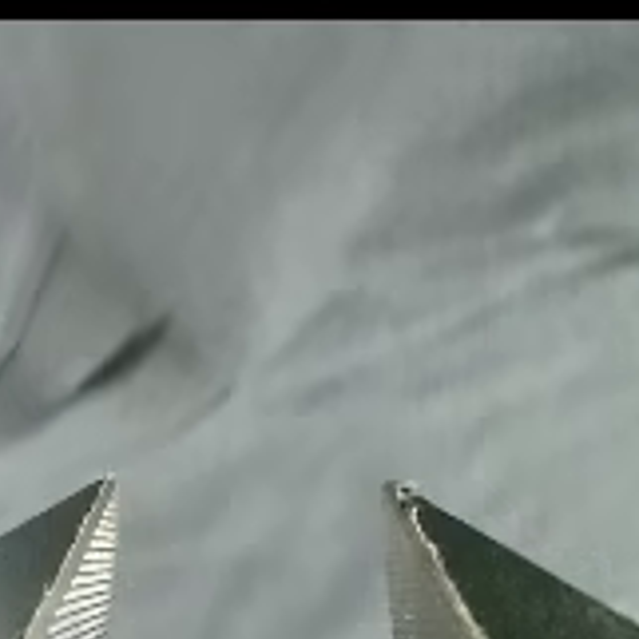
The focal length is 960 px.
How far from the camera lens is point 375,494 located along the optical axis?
0.855 feet

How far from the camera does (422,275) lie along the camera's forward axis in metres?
0.24

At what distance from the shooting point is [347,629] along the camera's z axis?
279 millimetres

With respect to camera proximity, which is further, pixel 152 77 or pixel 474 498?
pixel 474 498

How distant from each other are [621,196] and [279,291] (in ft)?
0.29

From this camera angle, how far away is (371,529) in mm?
266

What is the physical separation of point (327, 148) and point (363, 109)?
1.1 centimetres

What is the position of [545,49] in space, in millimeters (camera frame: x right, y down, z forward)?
(51, -61, 221)

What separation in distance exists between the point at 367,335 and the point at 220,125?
0.218 ft

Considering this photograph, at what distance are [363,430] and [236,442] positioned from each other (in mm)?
35

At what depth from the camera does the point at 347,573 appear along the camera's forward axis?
0.27 meters

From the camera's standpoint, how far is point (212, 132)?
20.1cm

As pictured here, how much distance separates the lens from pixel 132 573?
0.24 m

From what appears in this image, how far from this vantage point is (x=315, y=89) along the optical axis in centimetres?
20.5

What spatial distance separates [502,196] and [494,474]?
0.08m

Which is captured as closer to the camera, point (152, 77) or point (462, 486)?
point (152, 77)

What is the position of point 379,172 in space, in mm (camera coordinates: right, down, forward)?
(13, -33, 219)

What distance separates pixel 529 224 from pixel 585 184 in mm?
16

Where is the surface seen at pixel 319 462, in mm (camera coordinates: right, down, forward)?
(0, 38, 249)

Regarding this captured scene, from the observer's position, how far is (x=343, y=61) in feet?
0.67
